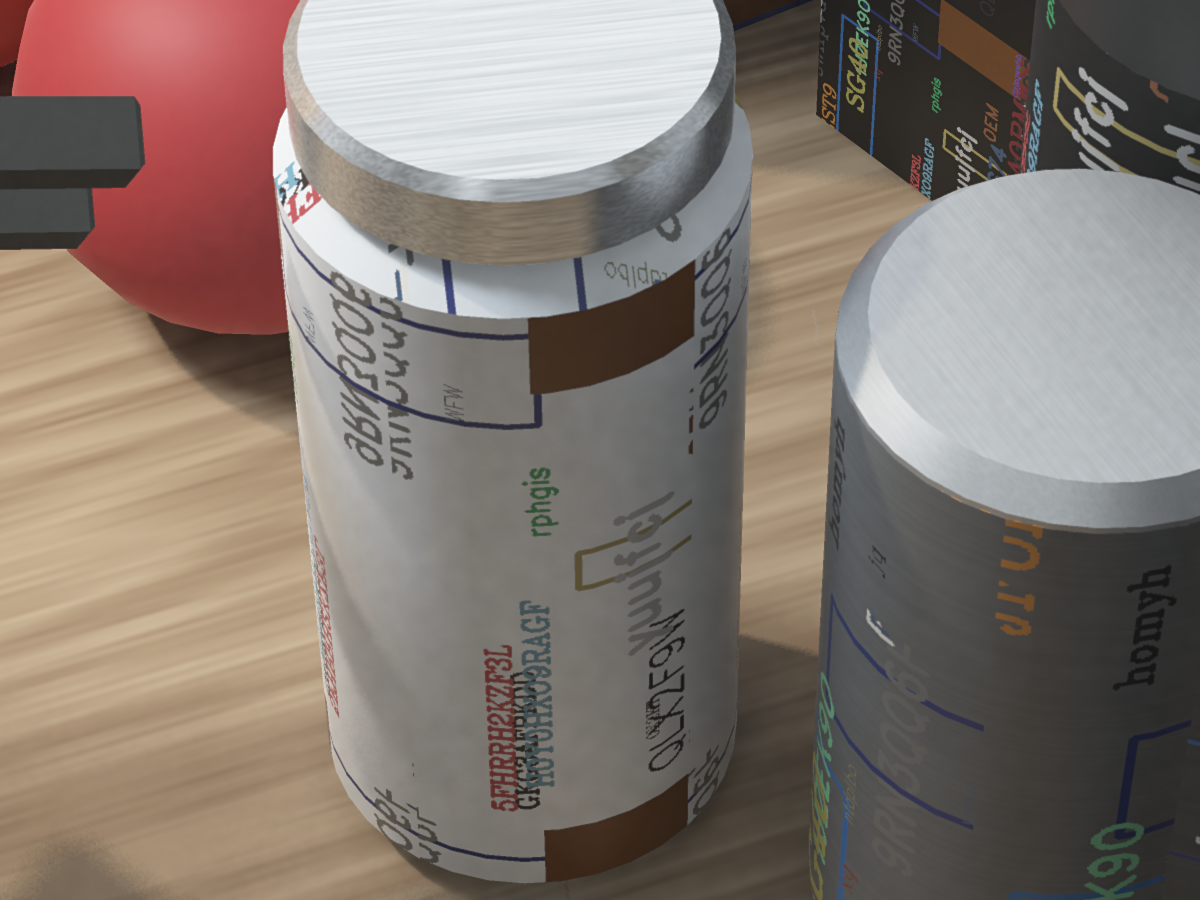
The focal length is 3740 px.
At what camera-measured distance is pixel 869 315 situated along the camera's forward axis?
48.7 cm

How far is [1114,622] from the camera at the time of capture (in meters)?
0.480

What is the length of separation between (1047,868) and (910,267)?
3.48 inches

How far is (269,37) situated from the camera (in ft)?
1.986

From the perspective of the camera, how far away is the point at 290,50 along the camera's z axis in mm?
488

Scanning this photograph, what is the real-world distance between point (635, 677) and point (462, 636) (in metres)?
0.028

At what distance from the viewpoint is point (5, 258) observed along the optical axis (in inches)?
26.47

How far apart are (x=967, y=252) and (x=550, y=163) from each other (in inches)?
2.40

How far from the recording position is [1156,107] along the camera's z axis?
1.690ft

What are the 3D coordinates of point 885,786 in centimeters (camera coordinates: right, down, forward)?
(4.0, 4.7, 52.2)

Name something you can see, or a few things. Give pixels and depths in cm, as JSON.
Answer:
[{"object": "jar", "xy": [521, 414], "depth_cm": 49.3}]

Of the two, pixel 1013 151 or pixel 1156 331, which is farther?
pixel 1013 151

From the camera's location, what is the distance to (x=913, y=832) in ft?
1.718

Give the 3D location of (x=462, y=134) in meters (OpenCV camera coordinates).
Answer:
(-0.017, -0.040, 0.475)

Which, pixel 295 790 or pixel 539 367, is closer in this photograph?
pixel 539 367

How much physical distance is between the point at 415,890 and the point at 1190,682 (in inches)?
5.49

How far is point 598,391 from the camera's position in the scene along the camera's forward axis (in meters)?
0.493

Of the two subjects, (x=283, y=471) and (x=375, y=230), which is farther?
(x=283, y=471)
